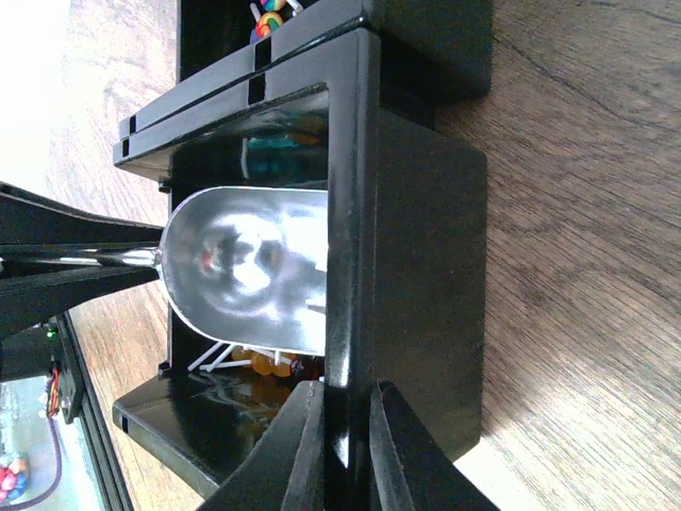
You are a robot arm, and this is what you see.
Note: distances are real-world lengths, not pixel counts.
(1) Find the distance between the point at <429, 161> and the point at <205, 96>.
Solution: 70mm
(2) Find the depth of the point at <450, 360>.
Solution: 124mm
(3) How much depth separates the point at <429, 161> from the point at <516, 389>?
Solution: 26mm
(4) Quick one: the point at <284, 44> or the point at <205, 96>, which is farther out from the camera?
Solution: the point at <205, 96>
